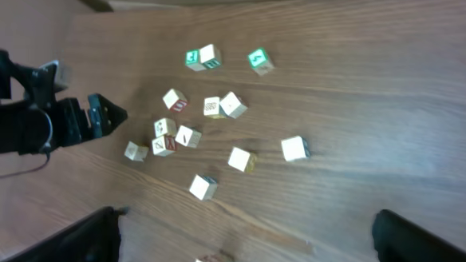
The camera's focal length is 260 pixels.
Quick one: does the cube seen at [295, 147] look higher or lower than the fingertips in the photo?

higher

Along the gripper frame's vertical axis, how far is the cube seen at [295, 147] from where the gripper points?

0.108 metres down

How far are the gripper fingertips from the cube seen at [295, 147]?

0.281 metres

